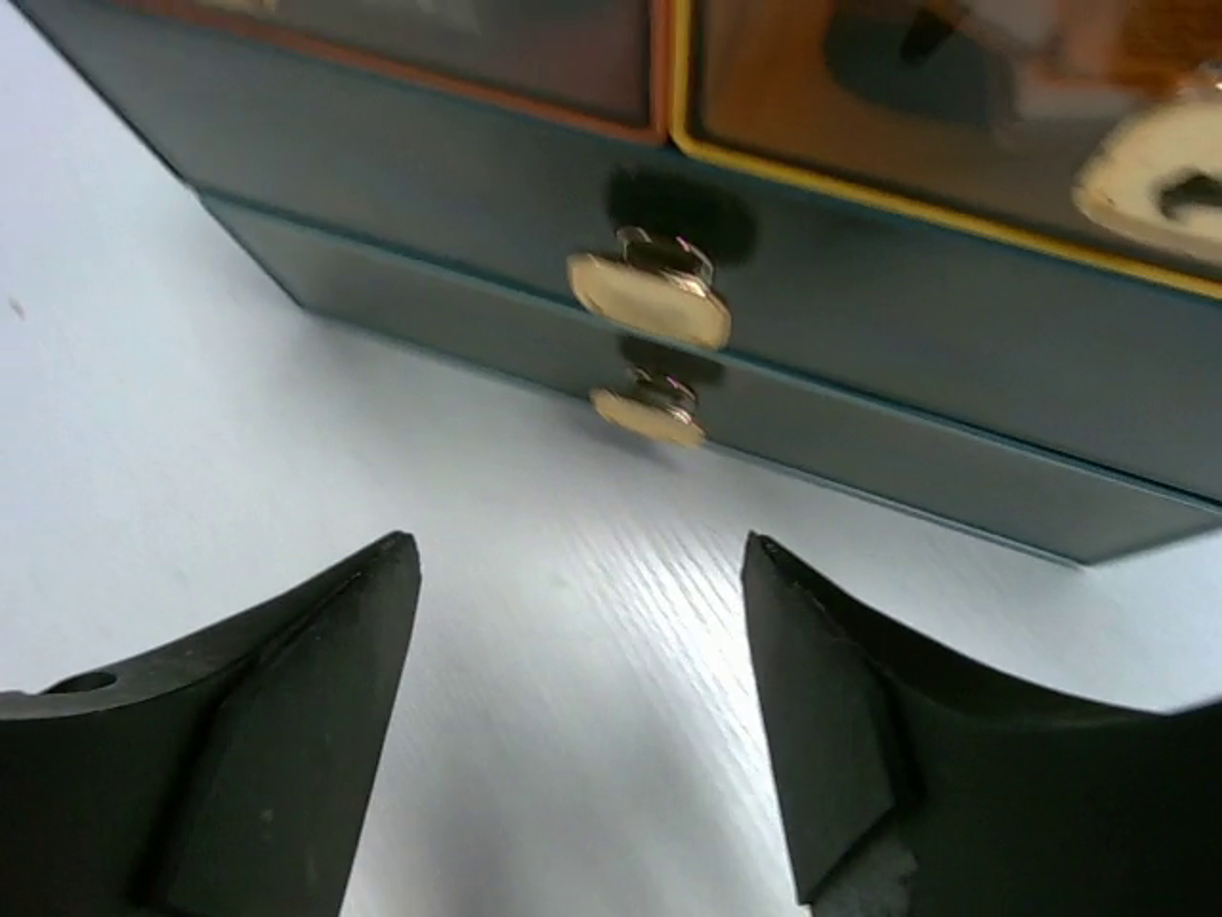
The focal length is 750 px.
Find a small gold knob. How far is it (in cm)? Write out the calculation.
Location: (650, 300)
Endpoints: (568, 265), (722, 300)
Apparent span = sqrt((722 - 568)^2 + (300 - 265)^2) = 158 px
Actual span: about 3.7 cm
Depth = focal length * actual span / apparent span = 750 * 3.7 / 158 = 17.6 cm
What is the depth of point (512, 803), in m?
0.26
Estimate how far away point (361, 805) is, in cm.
12.1
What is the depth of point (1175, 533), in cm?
21.5
